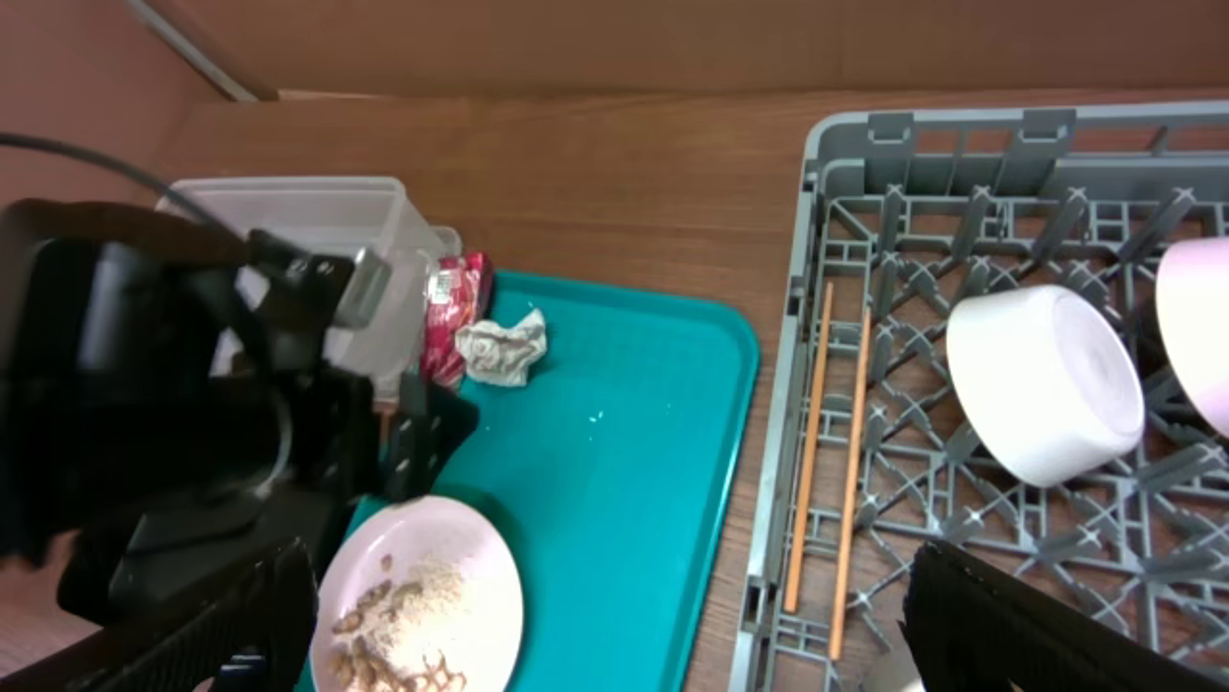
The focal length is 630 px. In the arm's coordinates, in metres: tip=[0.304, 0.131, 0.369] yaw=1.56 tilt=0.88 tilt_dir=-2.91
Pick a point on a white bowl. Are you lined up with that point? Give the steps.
White bowl: pixel (1047, 385)
Where the gripper would land if it went straight down: (755, 607)
Error right in the image ≈ 0.163 m
Error up in the image ≈ 0.106 m
Image right, in the arm's axes = (cos(yaw), sin(yaw)) = (cos(1.56), sin(1.56)) = (0.011, 1.000)
Image up, in the arm's axes = (-sin(yaw), cos(yaw)) = (-1.000, 0.011)
Move = error right · image right + error up · image up = 0.163 · (0.011, 1.000) + 0.106 · (-1.000, 0.011) = (-0.104, 0.164) m
Goal = tip + move = (0.304, 0.131) + (-0.104, 0.164) = (0.200, 0.295) m
Length of the move = √((-0.104)² + 0.164²) = 0.194 m
Lined up (within 0.02 m)? 0.194 ≥ 0.02, so no
